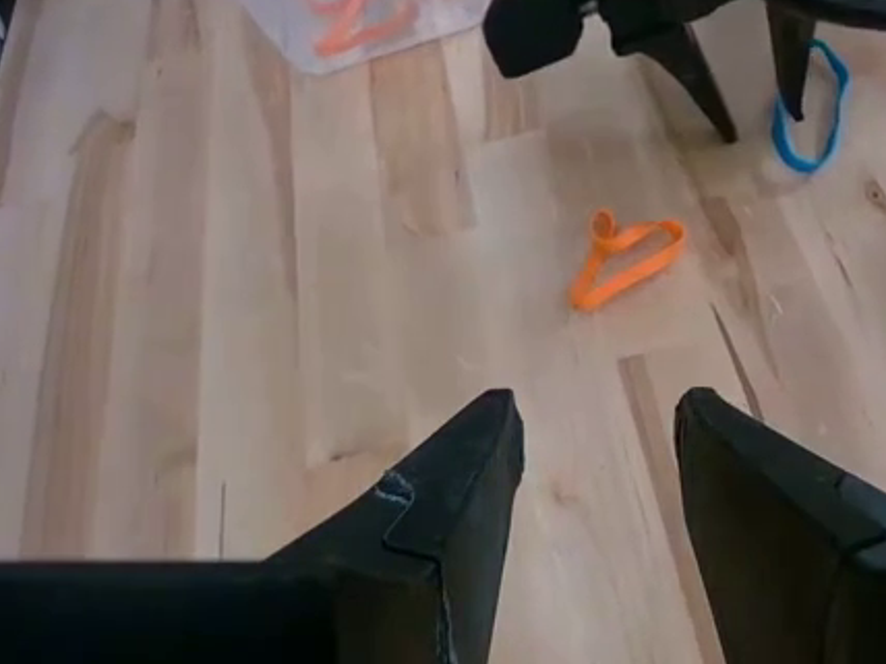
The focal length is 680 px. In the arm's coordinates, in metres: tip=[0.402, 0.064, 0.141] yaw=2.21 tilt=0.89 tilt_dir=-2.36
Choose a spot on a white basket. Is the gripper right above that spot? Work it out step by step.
White basket: at (346, 1)
Going straight down, the gripper lands at: (648, 565)
Offset right in the picture ≈ -0.129 m
Offset up in the picture ≈ 0.263 m
Picture right, in the arm's axes = (cos(yaw), sin(yaw)) = (cos(2.21), sin(2.21)) = (-0.597, 0.803)
Picture up, in the arm's axes = (-sin(yaw), cos(yaw)) = (-0.803, -0.597)
Move = offset right × picture right + offset up × picture up = -0.129 × (-0.597, 0.803) + 0.263 × (-0.803, -0.597) = (-0.134, -0.261) m
New position = tip + move = (0.402, 0.064) + (-0.134, -0.261) = (0.268, -0.197) m
Distance to move = √((-0.134)² + (-0.261)²) = 0.293 m
Lined up (within 0.02 m)? 0.293 ≥ 0.02, so no
